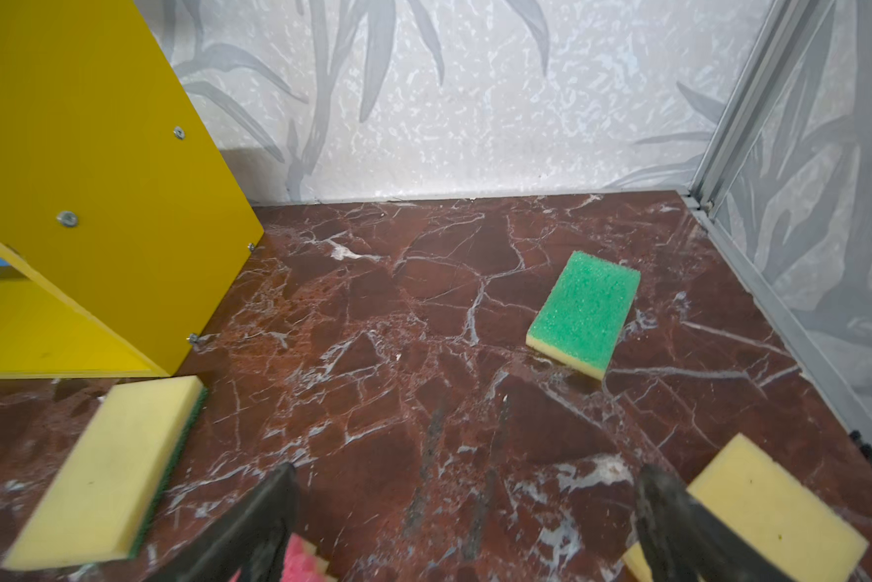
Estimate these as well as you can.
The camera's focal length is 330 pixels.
Should the operator aim the camera further right or left to push the yellow sponge at x=90, y=514 out of the frame sooner? Format: JSON
Answer: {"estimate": "right"}
If the camera panned left, would the yellow sponge at x=90, y=514's distance from the centre of the view grow? Format: JSON
Answer: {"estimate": "no"}
